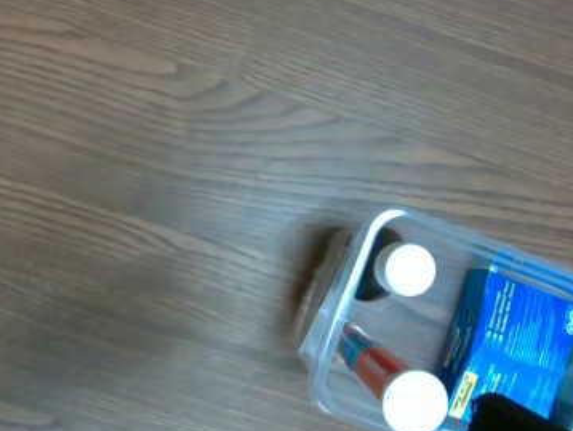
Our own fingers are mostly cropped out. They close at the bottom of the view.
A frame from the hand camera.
* **the container at (405, 322) offset from gripper (L/R):** right by 5.8 inches
